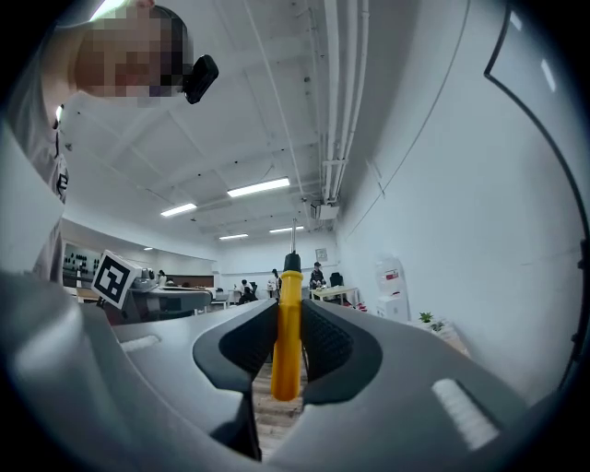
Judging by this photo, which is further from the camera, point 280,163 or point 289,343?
point 280,163

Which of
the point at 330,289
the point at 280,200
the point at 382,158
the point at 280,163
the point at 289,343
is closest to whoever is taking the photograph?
the point at 289,343

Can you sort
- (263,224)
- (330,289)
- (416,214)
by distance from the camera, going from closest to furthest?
1. (416,214)
2. (330,289)
3. (263,224)

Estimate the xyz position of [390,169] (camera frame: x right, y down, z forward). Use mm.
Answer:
(1074, -715, 1292)

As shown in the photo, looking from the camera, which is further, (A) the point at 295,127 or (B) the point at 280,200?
(B) the point at 280,200

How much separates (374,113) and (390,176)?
80.5cm

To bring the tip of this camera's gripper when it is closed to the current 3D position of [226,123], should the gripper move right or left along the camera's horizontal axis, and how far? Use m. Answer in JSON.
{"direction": "left", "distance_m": 1.145}

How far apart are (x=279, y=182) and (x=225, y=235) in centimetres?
447.4

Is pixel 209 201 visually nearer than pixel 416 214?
No

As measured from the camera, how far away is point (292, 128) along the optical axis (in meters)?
2.164

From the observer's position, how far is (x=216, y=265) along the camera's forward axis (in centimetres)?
581.0

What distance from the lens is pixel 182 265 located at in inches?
211.32

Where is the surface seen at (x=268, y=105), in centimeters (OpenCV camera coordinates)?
(-39.3, -201.7, 173.0)

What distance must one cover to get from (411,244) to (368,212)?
1097mm

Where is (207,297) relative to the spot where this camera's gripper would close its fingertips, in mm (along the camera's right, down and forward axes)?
(-132, 51, 88)

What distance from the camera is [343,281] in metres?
4.995

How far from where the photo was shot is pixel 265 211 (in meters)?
4.598

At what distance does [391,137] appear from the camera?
110.8 centimetres

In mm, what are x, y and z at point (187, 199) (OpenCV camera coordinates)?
(-3122, -999, 3485)

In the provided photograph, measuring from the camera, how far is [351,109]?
3.625 ft

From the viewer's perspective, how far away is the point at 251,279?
557.3 centimetres

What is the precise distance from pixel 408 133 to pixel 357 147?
1291 mm

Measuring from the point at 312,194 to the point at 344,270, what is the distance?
9.442 feet

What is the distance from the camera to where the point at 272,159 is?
2696mm

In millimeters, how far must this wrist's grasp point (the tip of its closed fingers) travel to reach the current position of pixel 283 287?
10

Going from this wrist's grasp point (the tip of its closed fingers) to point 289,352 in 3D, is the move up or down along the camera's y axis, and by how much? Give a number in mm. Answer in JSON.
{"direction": "down", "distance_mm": 33}

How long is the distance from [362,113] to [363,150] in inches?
21.35
